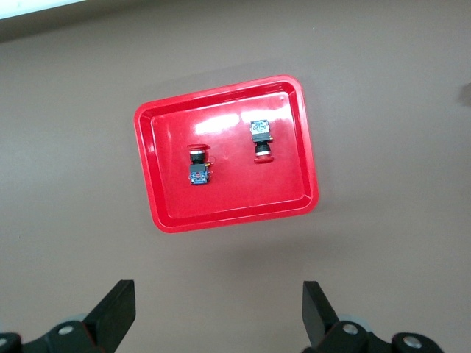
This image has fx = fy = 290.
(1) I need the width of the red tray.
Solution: 32.8 cm
